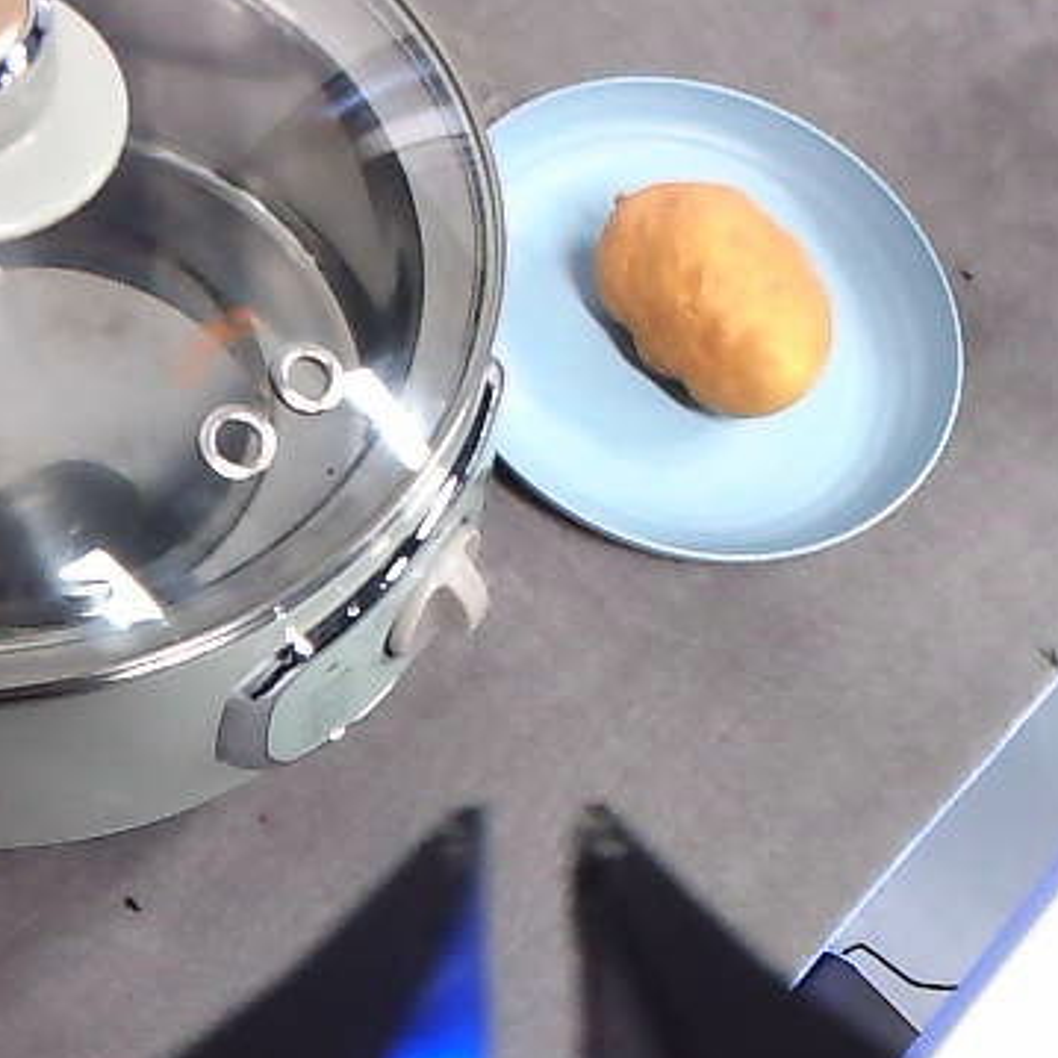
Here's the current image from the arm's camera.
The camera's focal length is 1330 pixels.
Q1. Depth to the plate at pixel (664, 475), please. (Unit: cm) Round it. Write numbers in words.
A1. forty-seven centimetres

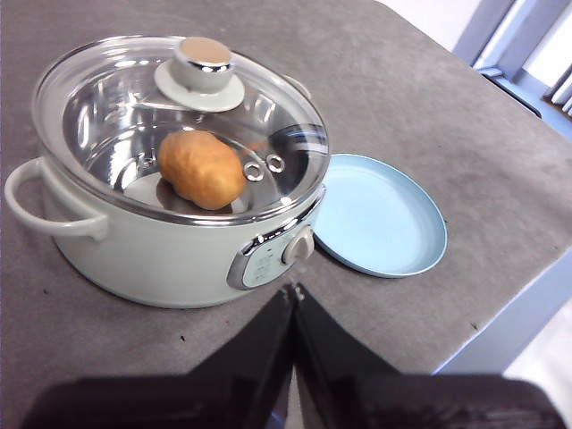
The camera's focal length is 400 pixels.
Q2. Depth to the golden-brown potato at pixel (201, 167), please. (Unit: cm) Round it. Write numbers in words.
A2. thirty-six centimetres

